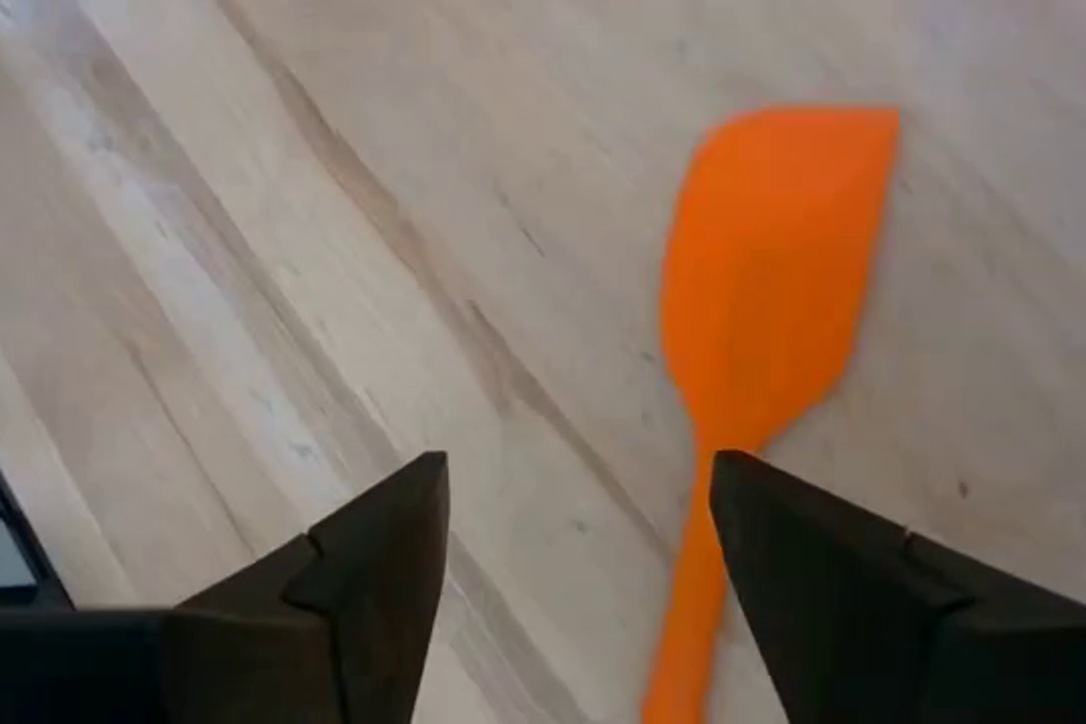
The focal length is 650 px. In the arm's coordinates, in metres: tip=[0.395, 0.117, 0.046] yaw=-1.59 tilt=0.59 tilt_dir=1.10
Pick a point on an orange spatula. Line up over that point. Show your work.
Orange spatula: pixel (775, 230)
Where the gripper would land: (665, 427)
Offset right in the picture ≈ 0.022 m
Offset up in the picture ≈ 0.043 m
Picture right, in the arm's axes = (cos(yaw), sin(yaw)) = (cos(-1.59), sin(-1.59)) = (-0.019, -1.000)
Picture up, in the arm's axes = (-sin(yaw), cos(yaw)) = (1.000, -0.019)
Move = offset right × picture right + offset up × picture up = 0.022 × (-0.019, -1.000) + 0.043 × (1.000, -0.019) = (0.043, -0.023) m
Goal = tip + move = (0.395, 0.117) + (0.043, -0.023) = (0.438, 0.094) m
Distance to move = √(0.043² + (-0.023)²) = 0.049 m
Lined up to begin with (within 0.02 m)? 0.049 ≥ 0.02, so no
